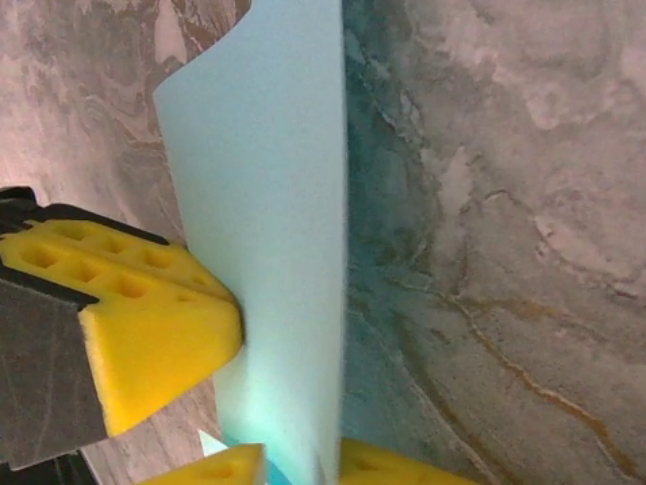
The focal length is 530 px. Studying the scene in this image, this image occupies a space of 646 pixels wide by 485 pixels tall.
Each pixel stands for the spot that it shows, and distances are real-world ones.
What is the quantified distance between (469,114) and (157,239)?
0.11 meters

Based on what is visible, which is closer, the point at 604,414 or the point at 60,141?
the point at 604,414

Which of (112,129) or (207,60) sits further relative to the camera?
(112,129)

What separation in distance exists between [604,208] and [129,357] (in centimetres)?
10.0

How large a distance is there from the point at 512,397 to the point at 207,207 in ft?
0.31

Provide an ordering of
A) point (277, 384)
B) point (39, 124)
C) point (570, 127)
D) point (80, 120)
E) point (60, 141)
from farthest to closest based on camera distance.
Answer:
point (39, 124) > point (60, 141) > point (80, 120) > point (277, 384) > point (570, 127)

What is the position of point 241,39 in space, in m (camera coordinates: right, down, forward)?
(-0.018, -0.044, 0.115)

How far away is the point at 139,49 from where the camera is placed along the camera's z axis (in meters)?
0.17

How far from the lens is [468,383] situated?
86mm

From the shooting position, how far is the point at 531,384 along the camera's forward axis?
0.251ft

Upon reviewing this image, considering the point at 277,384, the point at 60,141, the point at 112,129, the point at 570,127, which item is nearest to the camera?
the point at 570,127

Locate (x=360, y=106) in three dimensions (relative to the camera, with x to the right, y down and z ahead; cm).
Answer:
(0.6, -2.4, 9.4)

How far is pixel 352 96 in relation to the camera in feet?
0.31

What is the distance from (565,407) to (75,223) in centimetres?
13.4

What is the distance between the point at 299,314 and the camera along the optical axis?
0.368ft

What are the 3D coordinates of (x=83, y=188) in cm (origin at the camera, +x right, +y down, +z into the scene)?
(-11.7, -2.6, 25.2)

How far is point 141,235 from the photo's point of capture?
0.512ft

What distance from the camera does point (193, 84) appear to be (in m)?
0.14

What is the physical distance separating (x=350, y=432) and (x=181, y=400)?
0.10 meters

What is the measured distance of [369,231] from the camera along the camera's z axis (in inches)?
3.86

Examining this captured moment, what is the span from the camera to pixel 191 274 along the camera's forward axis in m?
0.14

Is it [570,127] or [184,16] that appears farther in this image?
[184,16]

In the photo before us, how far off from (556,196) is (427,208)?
0.070 feet
